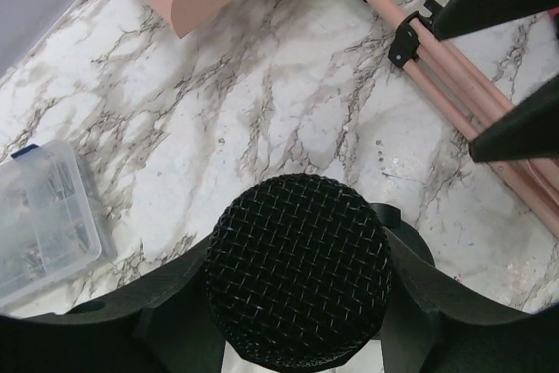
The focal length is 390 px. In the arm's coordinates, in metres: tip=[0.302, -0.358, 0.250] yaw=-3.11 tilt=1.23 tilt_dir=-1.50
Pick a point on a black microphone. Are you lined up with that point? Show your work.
Black microphone: pixel (300, 269)
Going straight down, the gripper lands at: (304, 234)
Offset right in the picture ~ 0.004 m
Offset up in the picture ~ -0.019 m
Picture right, in the arm's axes = (cos(yaw), sin(yaw)) = (cos(-3.11), sin(-3.11)) = (-1.000, -0.032)
Picture up, in the arm's axes = (-sin(yaw), cos(yaw)) = (0.032, -1.000)
Move = offset right * picture right + offset up * picture up = 0.004 * (-1.000, -0.032) + (-0.019) * (0.032, -1.000) = (-0.005, 0.019) m
Goal = tip + move = (0.302, -0.358) + (-0.005, 0.019) = (0.297, -0.339) m
Length of the move = sqrt((-0.005)**2 + 0.019**2) = 0.01965 m
Lined up (within 0.02 m)? 0.01965 < 0.02, so yes
